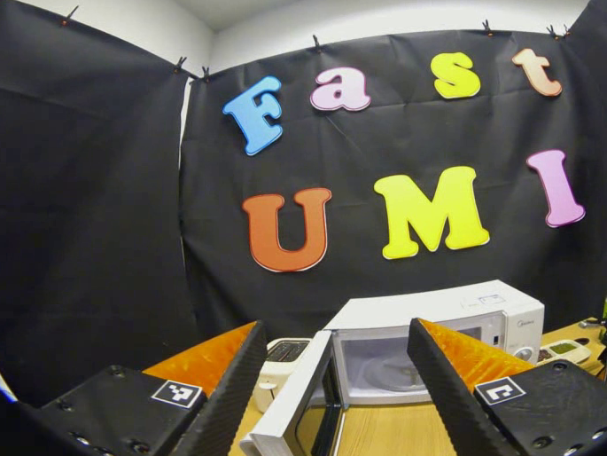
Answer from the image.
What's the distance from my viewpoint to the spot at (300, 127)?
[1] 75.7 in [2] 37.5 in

[2] 37.5 in

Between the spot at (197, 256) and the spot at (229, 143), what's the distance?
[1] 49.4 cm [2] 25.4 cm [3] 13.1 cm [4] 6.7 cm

[1] 49.4 cm

